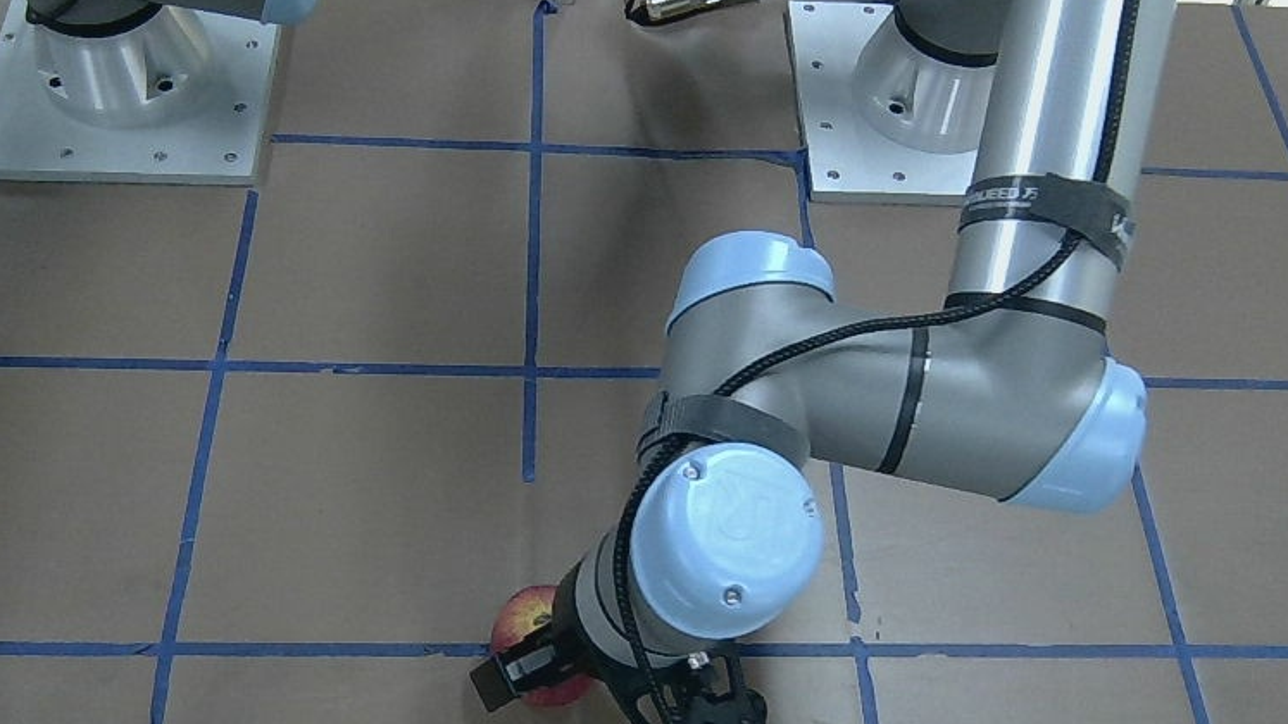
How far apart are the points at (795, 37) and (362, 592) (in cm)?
68.8
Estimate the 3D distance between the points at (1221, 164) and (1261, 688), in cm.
52.4
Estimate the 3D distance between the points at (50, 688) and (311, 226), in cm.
43.6
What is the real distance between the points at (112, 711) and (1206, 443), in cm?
85.2
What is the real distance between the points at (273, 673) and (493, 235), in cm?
42.0
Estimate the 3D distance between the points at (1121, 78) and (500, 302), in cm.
56.6
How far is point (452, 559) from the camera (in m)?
0.888
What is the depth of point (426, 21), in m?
1.165
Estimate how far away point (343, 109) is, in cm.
110.8
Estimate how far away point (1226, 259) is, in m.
1.064
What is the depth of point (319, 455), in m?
0.931
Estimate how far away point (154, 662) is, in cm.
83.7
